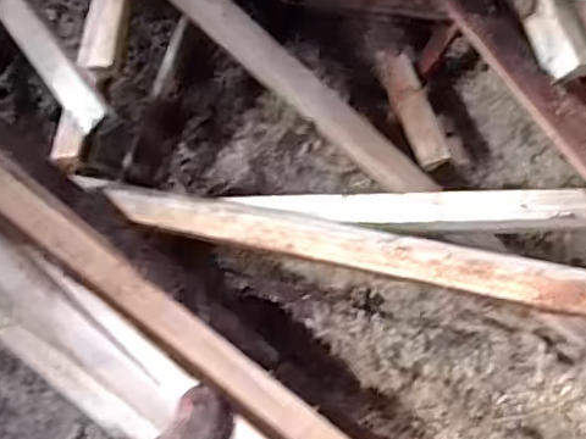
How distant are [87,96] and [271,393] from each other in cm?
19.1

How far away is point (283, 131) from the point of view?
482 mm

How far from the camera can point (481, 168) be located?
17.42 inches

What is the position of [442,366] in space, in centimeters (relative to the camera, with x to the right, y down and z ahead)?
(9.1, 8.9, 40.4)

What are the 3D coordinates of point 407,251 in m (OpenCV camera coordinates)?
(0.058, 0.016, 0.339)

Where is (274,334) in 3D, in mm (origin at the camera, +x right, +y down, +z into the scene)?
(-10, 73, 436)

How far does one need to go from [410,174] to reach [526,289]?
0.10 meters

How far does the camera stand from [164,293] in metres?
0.39

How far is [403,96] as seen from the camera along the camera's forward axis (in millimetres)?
401

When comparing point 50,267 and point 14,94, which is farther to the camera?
point 14,94

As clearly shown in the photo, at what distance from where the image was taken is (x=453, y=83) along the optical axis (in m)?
0.45

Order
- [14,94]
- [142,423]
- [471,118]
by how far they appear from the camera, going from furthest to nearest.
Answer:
1. [14,94]
2. [471,118]
3. [142,423]

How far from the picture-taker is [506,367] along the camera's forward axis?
398 millimetres

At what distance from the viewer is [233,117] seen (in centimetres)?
49.4

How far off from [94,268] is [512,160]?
262mm

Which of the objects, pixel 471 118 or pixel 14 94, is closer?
pixel 471 118

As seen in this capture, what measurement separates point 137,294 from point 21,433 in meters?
0.14

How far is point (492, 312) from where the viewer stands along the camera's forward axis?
1.357 ft

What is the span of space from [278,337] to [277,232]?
0.302 ft

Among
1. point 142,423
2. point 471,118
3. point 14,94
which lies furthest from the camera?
point 14,94

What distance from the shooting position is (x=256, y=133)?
484 millimetres
